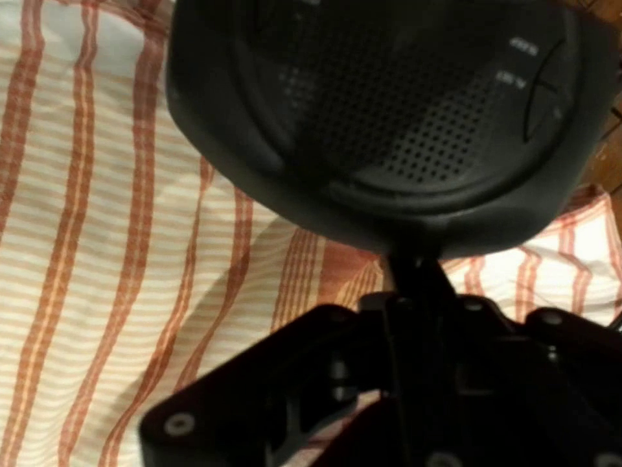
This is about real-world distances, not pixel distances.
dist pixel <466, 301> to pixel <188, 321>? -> Just about 6.1 inches.
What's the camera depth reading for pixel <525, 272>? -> About 9.5 inches from the camera.
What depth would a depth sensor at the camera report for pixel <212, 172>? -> Approximately 8.7 inches.
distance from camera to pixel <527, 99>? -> 4.7 inches, roughly.
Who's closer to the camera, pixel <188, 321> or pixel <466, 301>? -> Pixel <466, 301>, it seems.
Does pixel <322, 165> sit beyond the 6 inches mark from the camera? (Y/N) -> N
